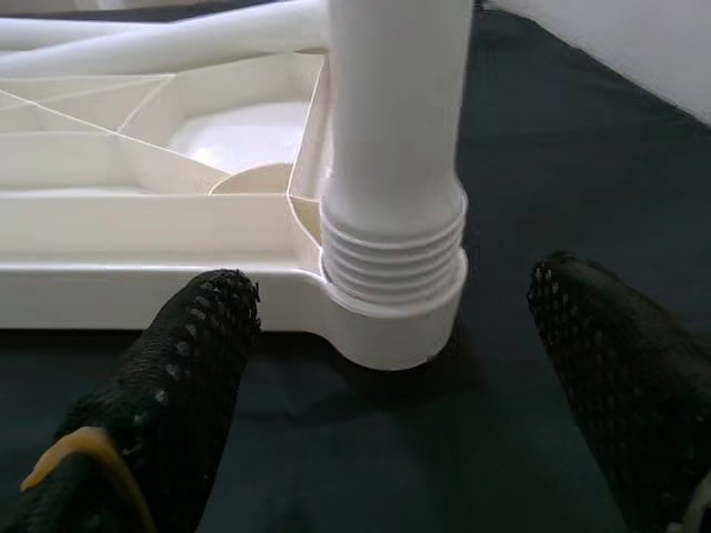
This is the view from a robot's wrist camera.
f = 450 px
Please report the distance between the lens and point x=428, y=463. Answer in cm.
about 13 cm
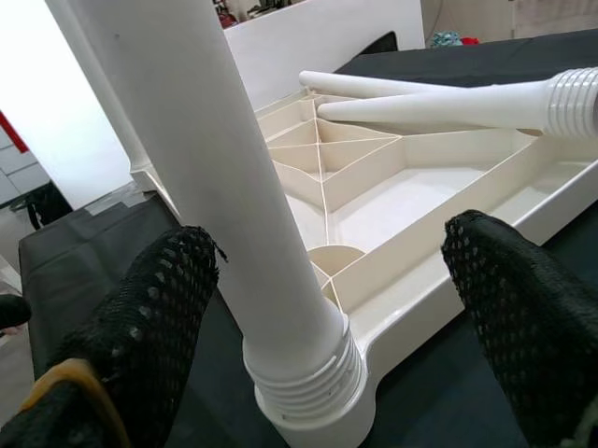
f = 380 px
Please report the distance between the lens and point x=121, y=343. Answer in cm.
about 6 cm
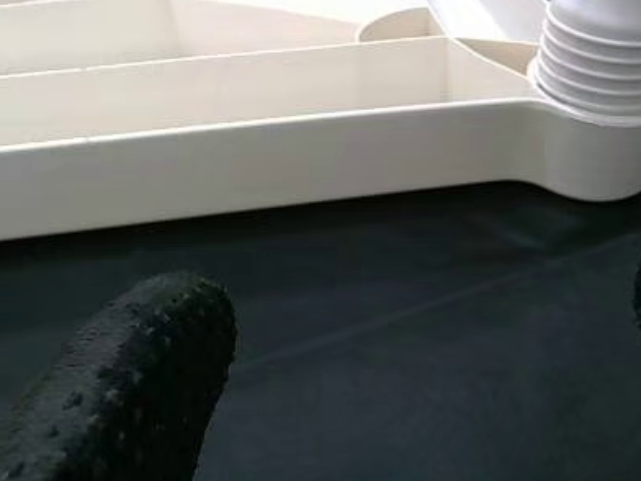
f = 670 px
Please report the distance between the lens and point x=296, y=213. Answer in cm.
about 24 cm
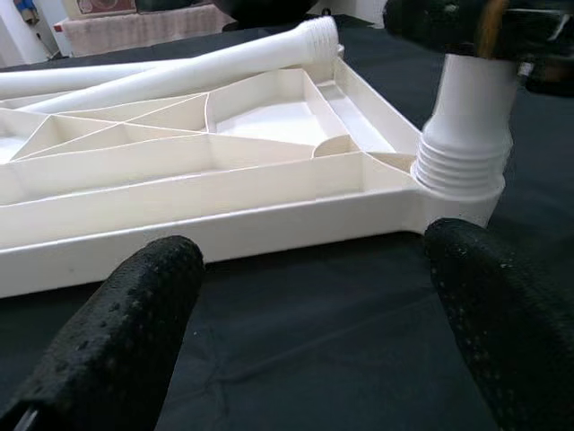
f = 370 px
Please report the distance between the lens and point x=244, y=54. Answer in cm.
about 40 cm
